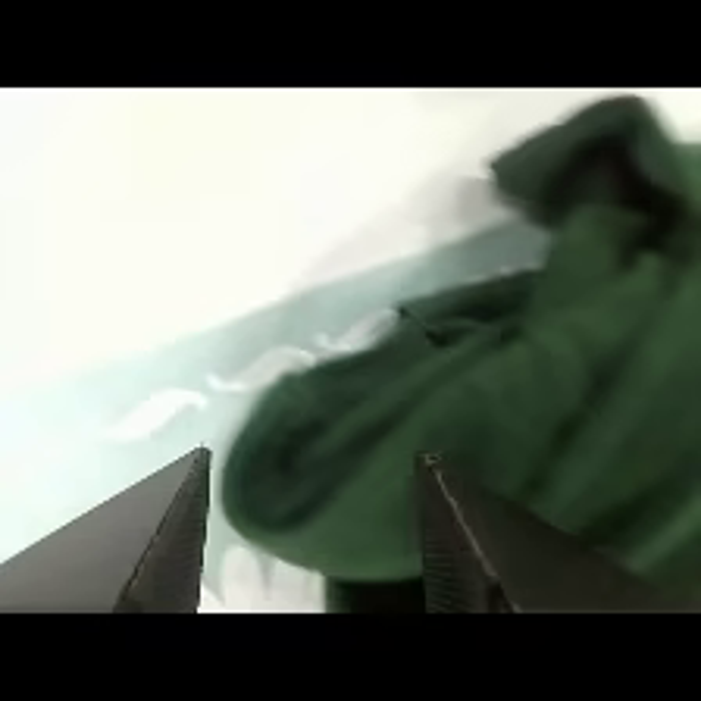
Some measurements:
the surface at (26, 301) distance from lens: 0.18 m
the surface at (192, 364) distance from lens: 0.21 m
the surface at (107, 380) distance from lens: 0.20 m
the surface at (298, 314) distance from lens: 0.22 m
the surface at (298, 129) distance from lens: 0.20 m
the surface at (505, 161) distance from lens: 0.23 m
